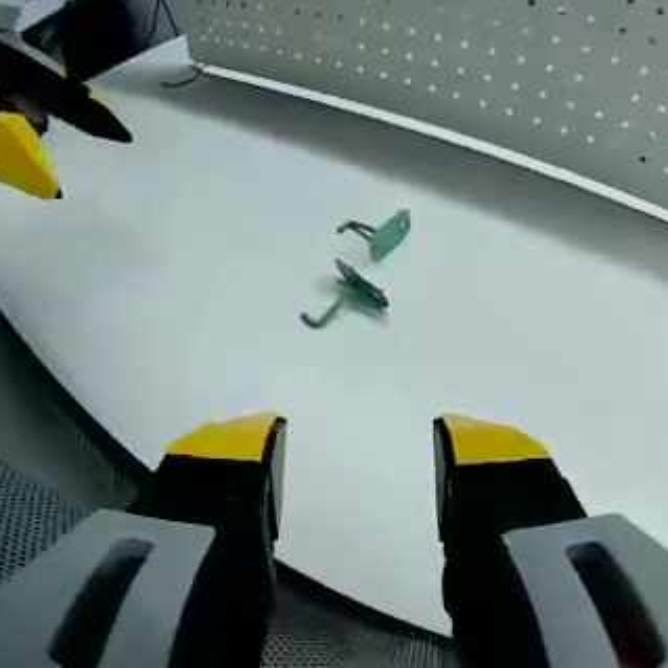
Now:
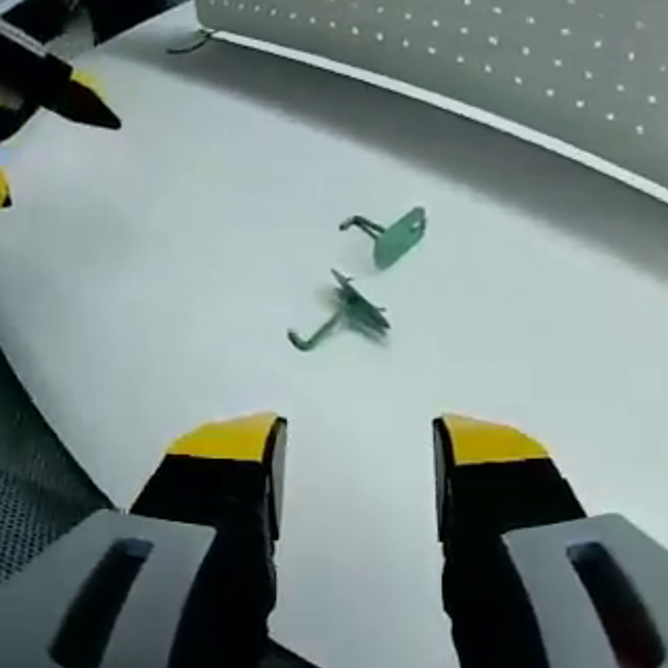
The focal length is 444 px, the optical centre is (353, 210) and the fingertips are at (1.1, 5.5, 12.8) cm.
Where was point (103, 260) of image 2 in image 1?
[122, 265]
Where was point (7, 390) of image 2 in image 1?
[31, 380]
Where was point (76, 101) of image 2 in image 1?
[94, 118]
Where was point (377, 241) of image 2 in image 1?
[371, 241]
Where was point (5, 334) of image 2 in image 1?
[28, 332]
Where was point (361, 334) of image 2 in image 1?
[363, 314]
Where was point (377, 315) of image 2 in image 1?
[378, 295]
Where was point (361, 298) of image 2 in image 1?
[363, 281]
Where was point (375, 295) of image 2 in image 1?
[375, 279]
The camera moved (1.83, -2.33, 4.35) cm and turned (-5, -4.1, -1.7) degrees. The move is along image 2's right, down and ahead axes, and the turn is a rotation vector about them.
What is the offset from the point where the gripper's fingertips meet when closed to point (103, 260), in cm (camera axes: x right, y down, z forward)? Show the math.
Same point in image 1: (122, 265)
Lens distortion: too large to triangulate
Depth ≈ 25.8 cm
Right of the camera ≈ -16.5 cm
Down from the camera ≈ 3.3 cm
Offset = (right, down, depth) - fingertips = (-16.5, 3.3, 25.8) - (1.1, 5.5, 12.8) = (-17.6, -2.2, 13.0) cm
Between the fingers? no
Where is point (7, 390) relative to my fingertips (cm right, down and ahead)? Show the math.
Same point in image 1: (31, 380)
Lens distortion: too large to triangulate
Depth ≈ 19.0 cm
Right of the camera ≈ -20.9 cm
Down from the camera ≈ 10.9 cm
Offset = (right, down, depth) - fingertips = (-20.9, 10.9, 19.0) - (1.1, 5.5, 12.8) = (-22.0, 5.4, 6.2) cm
Between the fingers? no
